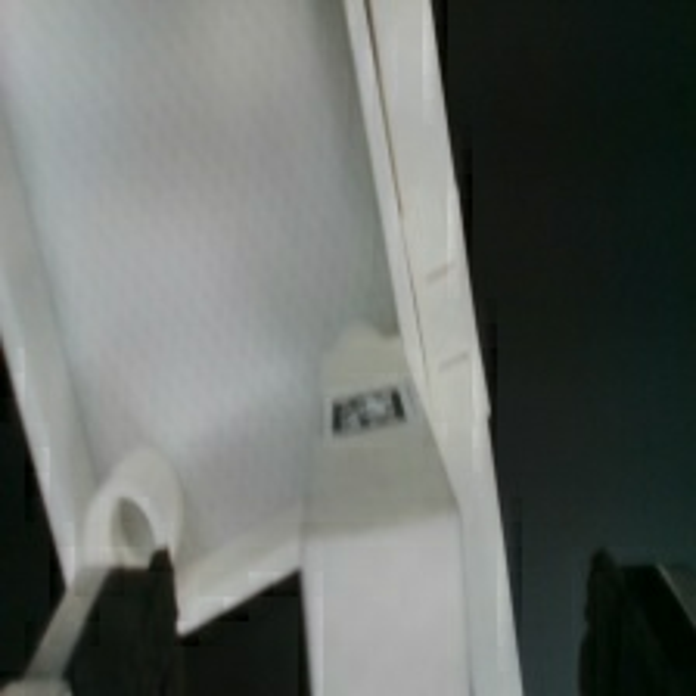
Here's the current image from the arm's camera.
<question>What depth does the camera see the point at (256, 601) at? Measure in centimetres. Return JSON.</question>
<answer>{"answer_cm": 23.0}</answer>
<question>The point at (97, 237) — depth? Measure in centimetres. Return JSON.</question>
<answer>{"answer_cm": 20.7}</answer>
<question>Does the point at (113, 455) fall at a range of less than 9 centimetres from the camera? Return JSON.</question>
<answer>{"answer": false}</answer>
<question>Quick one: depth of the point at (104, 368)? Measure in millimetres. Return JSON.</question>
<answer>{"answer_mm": 213}</answer>
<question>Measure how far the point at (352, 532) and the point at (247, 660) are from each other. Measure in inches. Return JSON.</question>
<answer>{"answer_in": 6.5}</answer>
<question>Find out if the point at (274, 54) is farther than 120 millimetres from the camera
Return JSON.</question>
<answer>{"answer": true}</answer>
